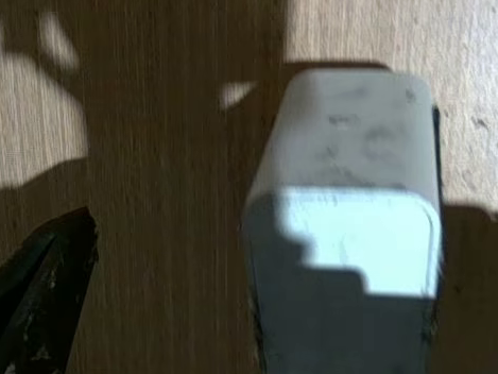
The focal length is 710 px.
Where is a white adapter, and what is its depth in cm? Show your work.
Pixel: (344, 196)
Opposite edges: (247, 260), (439, 260)
Size in pixels = 439 - 247 = 192 px
Physical size ≈ 3.1 cm
Depth = focal length × physical size / size in pixels = 710 × 3.1 / 192 = 11.5 cm
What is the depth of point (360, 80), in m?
0.138
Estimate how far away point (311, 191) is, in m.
0.109
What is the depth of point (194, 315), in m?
0.180
